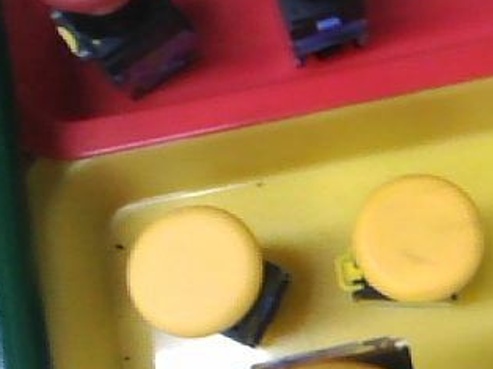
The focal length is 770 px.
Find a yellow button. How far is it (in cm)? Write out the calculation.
Location: (197, 259)
Edges: (127, 271), (261, 271)
Apparent size = 261 - 127 = 134 px
Real size ≈ 3.8 cm
Distance = focal length · real size / apparent size = 770 · 3.8 / 134 = 21.8 cm
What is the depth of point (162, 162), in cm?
28.1
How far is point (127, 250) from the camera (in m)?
0.295
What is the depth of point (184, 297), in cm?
21.6
